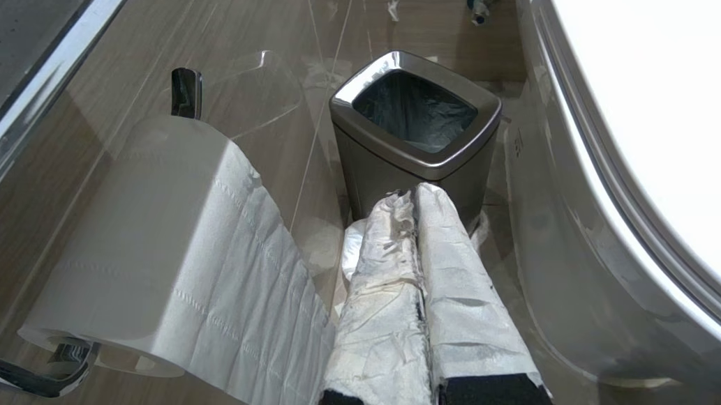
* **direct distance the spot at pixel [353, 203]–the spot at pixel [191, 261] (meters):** 0.674
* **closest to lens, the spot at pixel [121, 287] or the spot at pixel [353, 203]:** spot at pixel [121, 287]
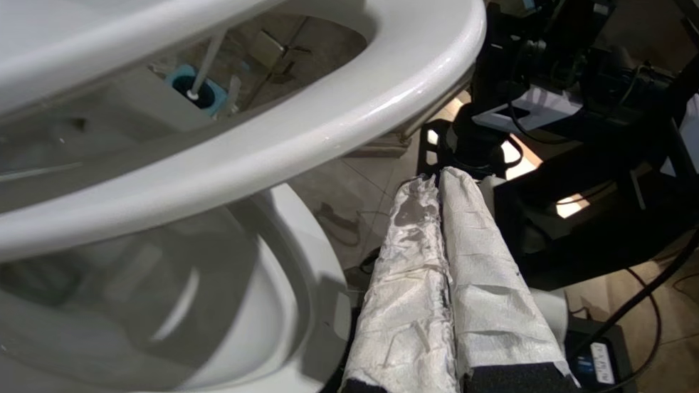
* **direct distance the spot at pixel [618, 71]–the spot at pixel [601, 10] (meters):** 0.087
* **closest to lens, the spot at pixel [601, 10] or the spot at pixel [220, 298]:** spot at pixel [601, 10]
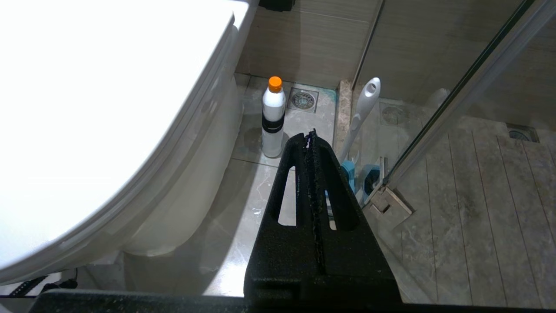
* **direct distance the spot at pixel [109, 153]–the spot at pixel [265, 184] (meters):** 0.504
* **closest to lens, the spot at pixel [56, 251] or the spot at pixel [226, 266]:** spot at pixel [56, 251]
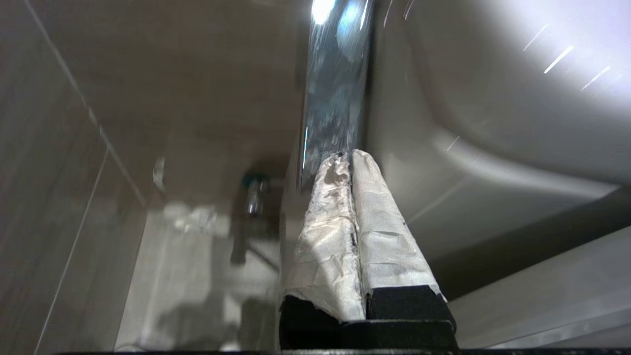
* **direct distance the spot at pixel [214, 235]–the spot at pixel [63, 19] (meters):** 0.504
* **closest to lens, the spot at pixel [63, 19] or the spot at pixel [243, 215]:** spot at pixel [63, 19]
